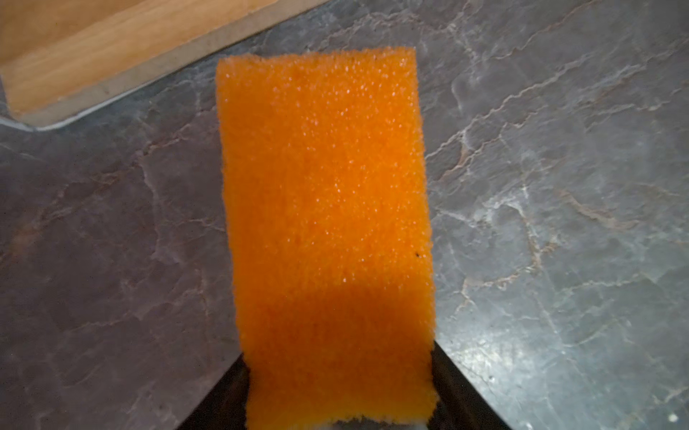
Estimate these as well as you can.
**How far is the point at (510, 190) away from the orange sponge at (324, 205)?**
0.076 m

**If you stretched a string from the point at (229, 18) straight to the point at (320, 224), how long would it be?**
0.082 m

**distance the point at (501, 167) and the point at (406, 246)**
0.053 m

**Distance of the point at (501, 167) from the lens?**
0.100 m

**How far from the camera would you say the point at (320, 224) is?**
0.086 m

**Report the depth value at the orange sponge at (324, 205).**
0.086 m

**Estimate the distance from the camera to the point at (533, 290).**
0.097 m

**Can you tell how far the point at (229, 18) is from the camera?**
0.092 m

